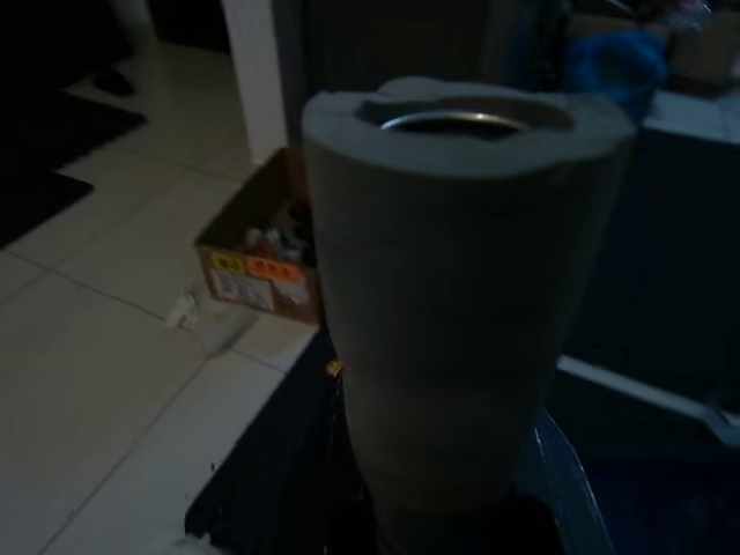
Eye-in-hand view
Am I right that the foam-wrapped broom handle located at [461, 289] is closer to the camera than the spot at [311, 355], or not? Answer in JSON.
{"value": true}
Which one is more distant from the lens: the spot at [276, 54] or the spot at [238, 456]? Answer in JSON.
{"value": "spot at [276, 54]"}
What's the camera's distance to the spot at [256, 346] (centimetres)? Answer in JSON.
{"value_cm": 109.0}
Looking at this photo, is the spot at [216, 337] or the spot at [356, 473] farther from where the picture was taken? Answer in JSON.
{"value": "spot at [216, 337]"}
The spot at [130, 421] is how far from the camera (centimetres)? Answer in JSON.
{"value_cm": 95.7}
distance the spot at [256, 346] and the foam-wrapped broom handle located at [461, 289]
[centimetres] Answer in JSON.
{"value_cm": 108.1}
